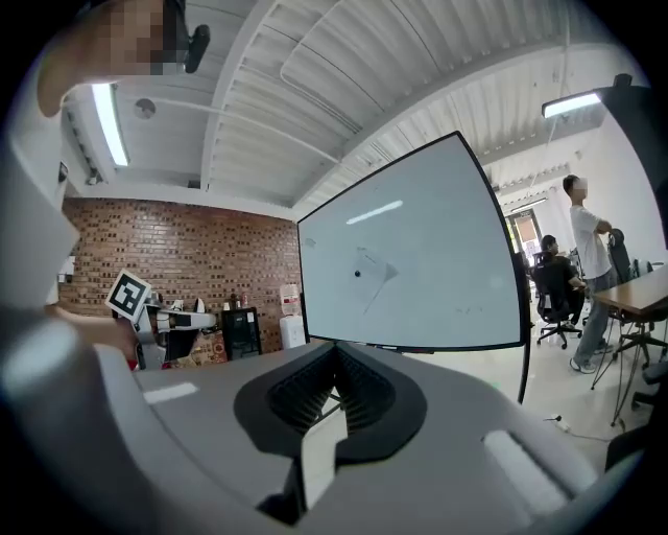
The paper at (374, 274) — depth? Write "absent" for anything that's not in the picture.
Approximately 73 cm.
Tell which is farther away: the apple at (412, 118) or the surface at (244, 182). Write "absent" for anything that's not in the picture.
absent
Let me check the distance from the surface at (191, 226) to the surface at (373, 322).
Approximately 229 cm.
